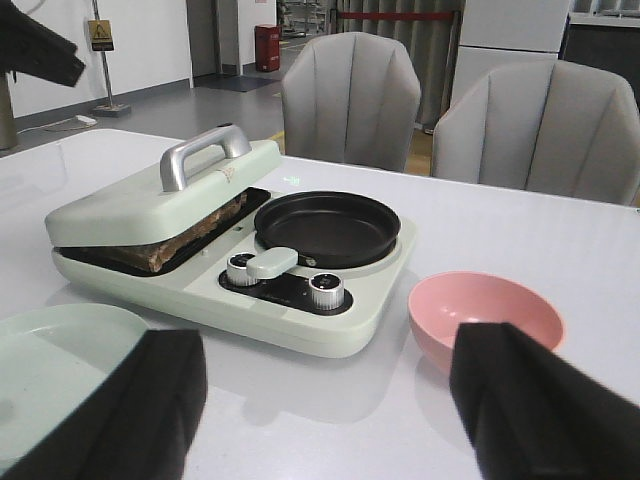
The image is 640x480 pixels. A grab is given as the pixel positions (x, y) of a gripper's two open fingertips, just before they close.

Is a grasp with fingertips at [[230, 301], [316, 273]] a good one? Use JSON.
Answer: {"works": true}

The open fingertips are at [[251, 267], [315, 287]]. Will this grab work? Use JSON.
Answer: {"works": true}

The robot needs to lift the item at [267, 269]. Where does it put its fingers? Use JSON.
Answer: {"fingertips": [[250, 306], [303, 268]]}

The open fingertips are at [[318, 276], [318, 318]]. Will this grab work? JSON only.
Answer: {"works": true}

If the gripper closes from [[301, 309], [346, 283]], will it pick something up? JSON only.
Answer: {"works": true}

